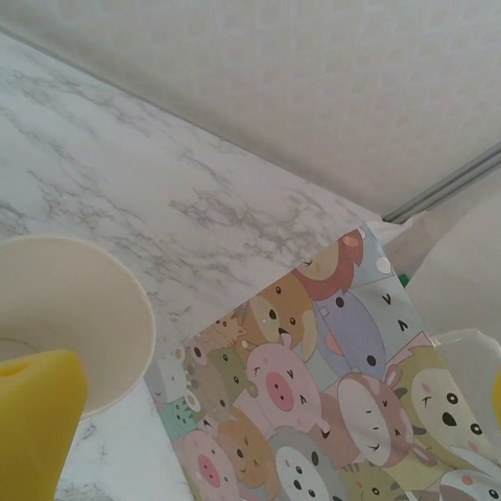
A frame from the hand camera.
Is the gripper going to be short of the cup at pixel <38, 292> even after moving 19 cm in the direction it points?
no
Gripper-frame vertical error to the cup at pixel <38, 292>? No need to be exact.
down: 2 in
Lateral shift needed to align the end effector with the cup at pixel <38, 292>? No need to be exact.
left: 5 in
